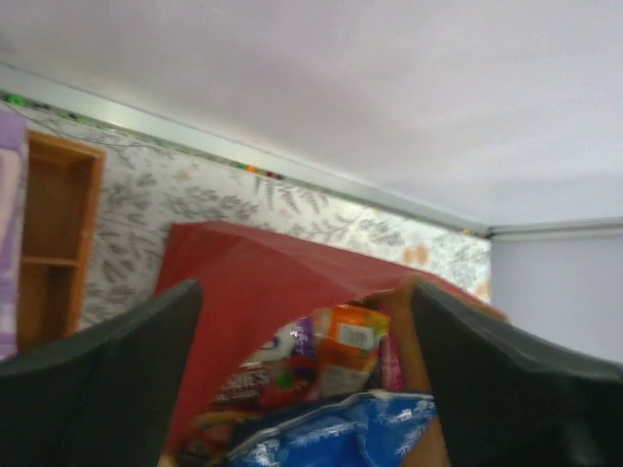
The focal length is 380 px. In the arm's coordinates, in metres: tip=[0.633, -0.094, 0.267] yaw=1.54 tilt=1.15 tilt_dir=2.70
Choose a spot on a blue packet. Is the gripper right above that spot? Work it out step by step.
Blue packet: at (371, 428)
Spot straight below the gripper: (117, 283)
Error right in the picture ≈ 0.109 m
Error up in the picture ≈ -0.096 m
Picture right, in the arm's axes = (cos(yaw), sin(yaw)) = (cos(1.54), sin(1.54)) = (0.031, 1.000)
Picture up, in the arm's axes = (-sin(yaw), cos(yaw)) = (-1.000, 0.031)
Move = error right × picture right + error up × picture up = 0.109 × (0.031, 1.000) + (-0.096) × (-1.000, 0.031) = (0.099, 0.106) m
Target = tip + move = (0.633, -0.094) + (0.099, 0.106) = (0.732, 0.012) m
Length of the move = √(0.099² + 0.106²) = 0.145 m
Lined up (within 0.02 m)? 0.145 ≥ 0.02, so no
